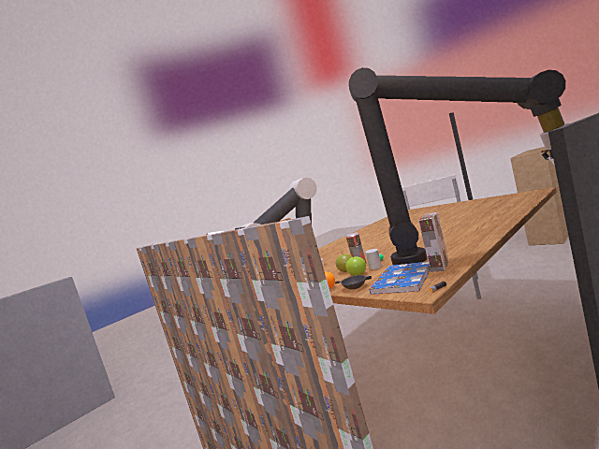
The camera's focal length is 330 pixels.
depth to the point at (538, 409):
4.1 feet
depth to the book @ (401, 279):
3.3 feet
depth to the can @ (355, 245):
4.3 feet
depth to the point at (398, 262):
3.8 feet
